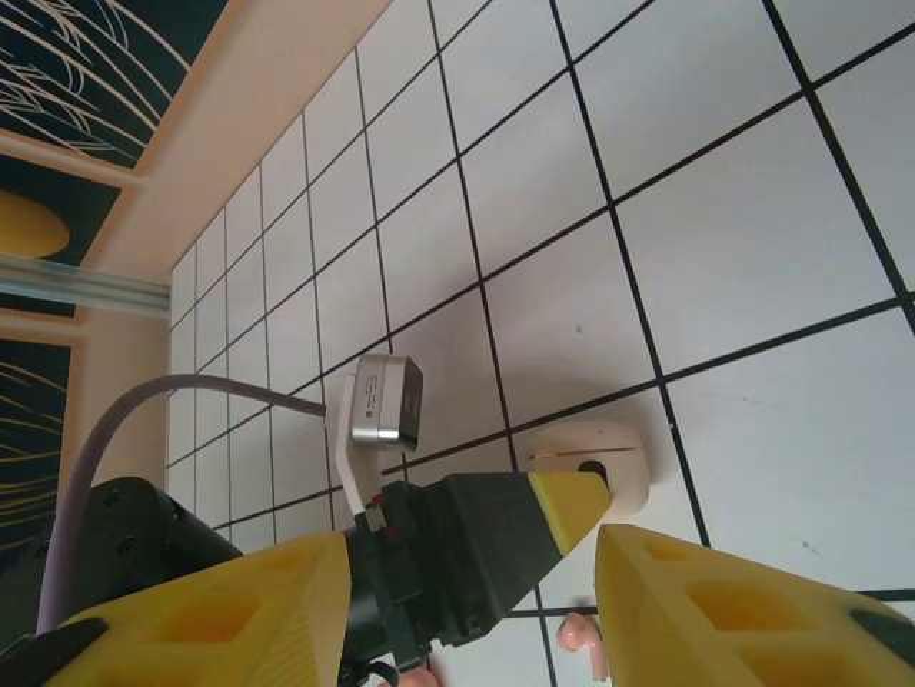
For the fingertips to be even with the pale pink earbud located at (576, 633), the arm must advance 0.116 m.
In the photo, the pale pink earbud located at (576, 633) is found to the right of the gripper.
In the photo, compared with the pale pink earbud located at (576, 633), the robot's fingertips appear higher.
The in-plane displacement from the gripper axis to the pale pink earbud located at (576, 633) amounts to 0.056 m right and 0.173 m down.
